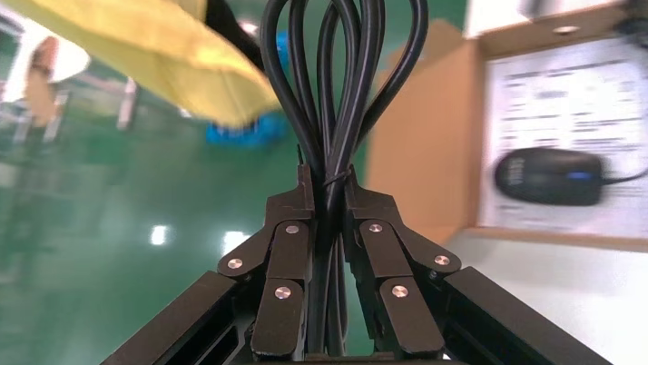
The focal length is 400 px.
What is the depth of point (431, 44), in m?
0.530
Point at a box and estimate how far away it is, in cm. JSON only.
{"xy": [427, 141], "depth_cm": 52.3}
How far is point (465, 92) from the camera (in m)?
0.474
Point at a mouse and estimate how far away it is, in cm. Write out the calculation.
Pixel: (544, 175)
Edges: (546, 203), (551, 148)
Apparent span = √((551 - 546)² + (203 - 148)²) = 55 px
Physical span ≈ 5.8 cm
Distance = focal length × physical span / apparent span = 400 × 5.8 / 55 = 42.2 cm
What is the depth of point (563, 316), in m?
0.397
